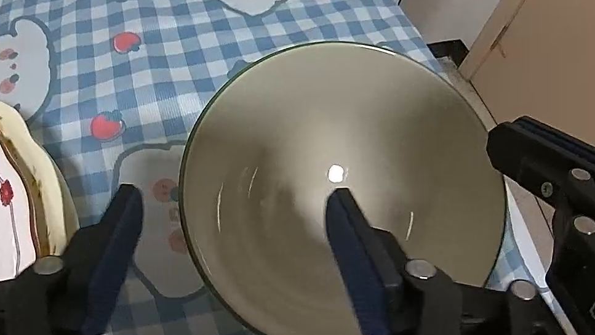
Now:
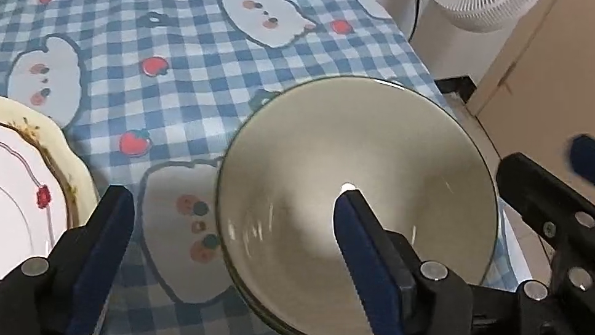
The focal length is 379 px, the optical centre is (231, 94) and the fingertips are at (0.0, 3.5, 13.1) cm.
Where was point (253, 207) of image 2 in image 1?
[230, 190]
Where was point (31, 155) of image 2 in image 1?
out of view
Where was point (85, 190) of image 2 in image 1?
[49, 182]
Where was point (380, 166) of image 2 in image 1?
[369, 138]
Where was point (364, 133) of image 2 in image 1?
[349, 103]
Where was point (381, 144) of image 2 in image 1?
[369, 114]
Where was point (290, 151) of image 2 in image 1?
[269, 126]
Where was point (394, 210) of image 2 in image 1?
[387, 182]
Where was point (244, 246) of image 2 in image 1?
[220, 236]
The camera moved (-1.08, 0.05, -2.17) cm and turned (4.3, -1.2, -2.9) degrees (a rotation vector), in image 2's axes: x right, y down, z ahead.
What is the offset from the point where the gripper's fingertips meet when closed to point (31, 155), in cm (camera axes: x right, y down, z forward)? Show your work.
Same point in image 1: out of view, so can't triangulate
Depth ≈ 19.4 cm
Right of the camera ≈ -11.5 cm
Down from the camera ≈ 3.5 cm
Offset = (right, down, depth) - fingertips = (-11.5, 3.5, 19.4) - (0.0, 3.5, 13.1) = (-11.5, 0.0, 6.3) cm
Between the fingers? no
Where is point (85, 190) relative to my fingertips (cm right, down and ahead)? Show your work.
Same point in image 1: (49, 182)
Lens distortion: too large to triangulate
Depth ≈ 19.1 cm
Right of the camera ≈ -8.0 cm
Down from the camera ≈ 5.2 cm
Offset = (right, down, depth) - fingertips = (-8.0, 5.2, 19.1) - (0.0, 3.5, 13.1) = (-8.0, 1.7, 6.0) cm
Between the fingers? no
